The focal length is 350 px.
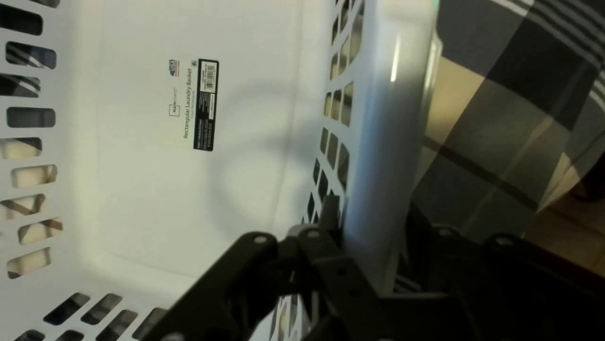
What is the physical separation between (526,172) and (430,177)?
0.098 m

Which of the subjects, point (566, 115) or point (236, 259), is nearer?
point (236, 259)

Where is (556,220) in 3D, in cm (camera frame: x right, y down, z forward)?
(71.5, 13.8, 98.4)

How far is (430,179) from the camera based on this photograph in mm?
365

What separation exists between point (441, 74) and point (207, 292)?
322mm

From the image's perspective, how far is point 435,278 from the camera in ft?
0.415

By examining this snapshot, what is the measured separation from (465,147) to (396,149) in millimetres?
262

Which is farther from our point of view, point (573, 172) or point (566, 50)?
point (573, 172)

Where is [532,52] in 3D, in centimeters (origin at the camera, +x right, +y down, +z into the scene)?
(21.5, -11.2, 32.7)

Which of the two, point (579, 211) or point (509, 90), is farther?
point (579, 211)

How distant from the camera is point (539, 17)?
32.0cm

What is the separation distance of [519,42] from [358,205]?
29.5 centimetres

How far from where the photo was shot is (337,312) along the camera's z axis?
3.21 inches

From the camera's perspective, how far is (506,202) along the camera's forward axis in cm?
37.2

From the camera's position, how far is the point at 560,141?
34.8cm

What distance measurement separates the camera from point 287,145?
319mm

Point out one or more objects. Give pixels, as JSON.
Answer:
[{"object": "black-and-white rectangular label", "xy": [206, 104]}, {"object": "white plastic rectangular washing basket", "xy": [151, 190]}]

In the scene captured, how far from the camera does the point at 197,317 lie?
0.286 feet
